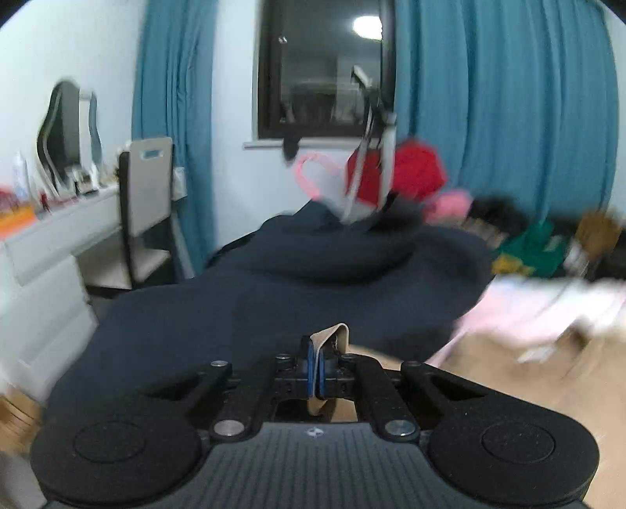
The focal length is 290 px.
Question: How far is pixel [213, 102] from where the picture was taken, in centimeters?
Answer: around 140.8 centimeters

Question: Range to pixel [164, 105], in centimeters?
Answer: around 130.5 centimeters

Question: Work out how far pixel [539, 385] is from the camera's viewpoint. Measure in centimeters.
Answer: around 23.7 centimeters

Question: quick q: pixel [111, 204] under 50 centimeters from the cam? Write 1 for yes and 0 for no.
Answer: 0

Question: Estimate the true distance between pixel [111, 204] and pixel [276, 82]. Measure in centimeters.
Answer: around 110.3 centimeters

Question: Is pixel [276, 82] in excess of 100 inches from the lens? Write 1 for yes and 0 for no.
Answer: 0

